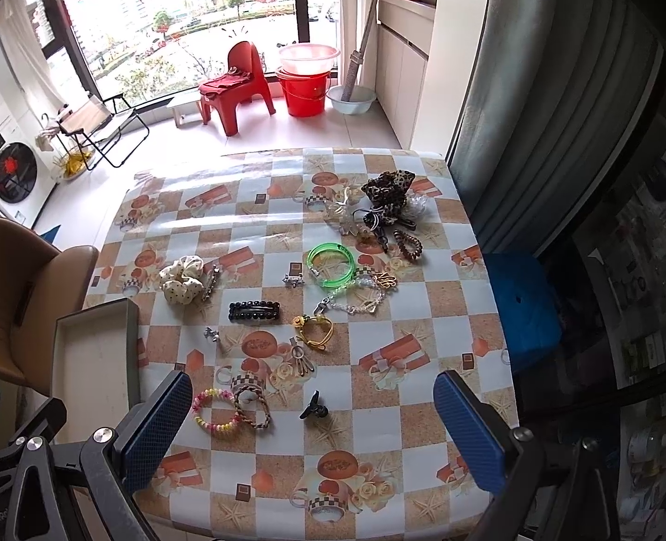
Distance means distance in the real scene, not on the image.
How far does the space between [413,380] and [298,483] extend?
0.706ft

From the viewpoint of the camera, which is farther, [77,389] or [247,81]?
[247,81]

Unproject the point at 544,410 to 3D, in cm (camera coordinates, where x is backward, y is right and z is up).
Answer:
(-66.8, 71.1, -43.7)

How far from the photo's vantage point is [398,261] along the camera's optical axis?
476 mm

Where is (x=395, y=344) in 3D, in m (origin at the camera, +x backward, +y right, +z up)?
(-0.404, 0.093, -0.107)

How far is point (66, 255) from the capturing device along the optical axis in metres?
0.630

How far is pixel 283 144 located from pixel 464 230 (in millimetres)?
1332

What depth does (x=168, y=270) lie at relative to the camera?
1.378 ft

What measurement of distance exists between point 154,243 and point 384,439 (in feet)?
1.771

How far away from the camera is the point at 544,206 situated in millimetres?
551

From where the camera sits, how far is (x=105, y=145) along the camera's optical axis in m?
1.396

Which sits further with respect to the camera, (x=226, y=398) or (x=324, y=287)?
(x=324, y=287)

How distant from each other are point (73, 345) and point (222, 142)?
1553mm

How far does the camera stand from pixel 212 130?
166.5 centimetres

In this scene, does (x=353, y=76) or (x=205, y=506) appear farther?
(x=353, y=76)

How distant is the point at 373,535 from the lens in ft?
0.833

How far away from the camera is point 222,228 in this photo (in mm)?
508

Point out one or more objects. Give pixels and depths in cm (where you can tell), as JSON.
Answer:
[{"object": "blue stool", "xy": [524, 310], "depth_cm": 57.9}, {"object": "leopard scrunchie", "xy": [387, 191], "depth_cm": 49.9}, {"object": "bead bracelet", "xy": [216, 410]}]
